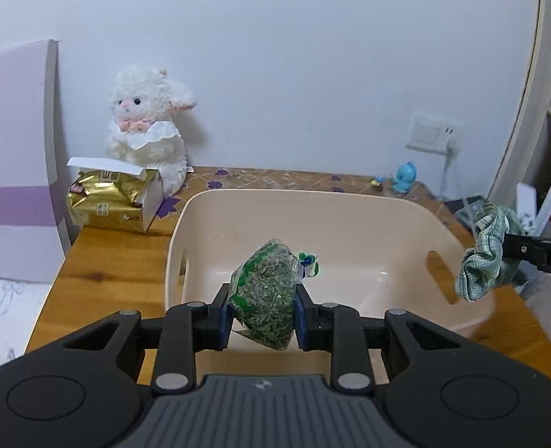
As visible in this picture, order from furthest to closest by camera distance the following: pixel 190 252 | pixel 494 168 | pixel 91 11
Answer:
pixel 494 168 → pixel 91 11 → pixel 190 252

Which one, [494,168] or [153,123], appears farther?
[494,168]

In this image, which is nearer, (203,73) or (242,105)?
(203,73)

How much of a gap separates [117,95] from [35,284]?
516 mm

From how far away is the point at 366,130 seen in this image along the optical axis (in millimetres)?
666

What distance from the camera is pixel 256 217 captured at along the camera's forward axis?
0.37 meters

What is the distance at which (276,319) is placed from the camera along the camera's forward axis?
0.13m

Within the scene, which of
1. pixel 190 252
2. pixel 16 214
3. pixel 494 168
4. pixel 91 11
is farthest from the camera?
pixel 494 168

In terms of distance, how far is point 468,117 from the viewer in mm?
679

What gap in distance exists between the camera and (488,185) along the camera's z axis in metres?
0.83

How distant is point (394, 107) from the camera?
2.101 feet

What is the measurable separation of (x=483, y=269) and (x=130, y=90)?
0.53 m

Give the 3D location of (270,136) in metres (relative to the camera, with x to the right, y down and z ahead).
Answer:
(-0.010, -0.185, 0.642)

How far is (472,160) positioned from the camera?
0.76m

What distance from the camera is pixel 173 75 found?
53.1 centimetres

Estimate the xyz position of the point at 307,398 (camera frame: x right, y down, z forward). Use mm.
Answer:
(7, 35, 56)

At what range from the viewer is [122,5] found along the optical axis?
16.70 inches

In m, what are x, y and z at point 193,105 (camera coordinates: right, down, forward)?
(-0.142, -0.204, 0.496)

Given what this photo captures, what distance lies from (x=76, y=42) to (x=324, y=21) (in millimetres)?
499

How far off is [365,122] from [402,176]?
14.8 cm

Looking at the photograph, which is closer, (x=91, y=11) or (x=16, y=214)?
(x=91, y=11)

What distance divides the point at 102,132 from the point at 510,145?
1116 mm

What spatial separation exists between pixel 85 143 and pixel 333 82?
55.2 cm
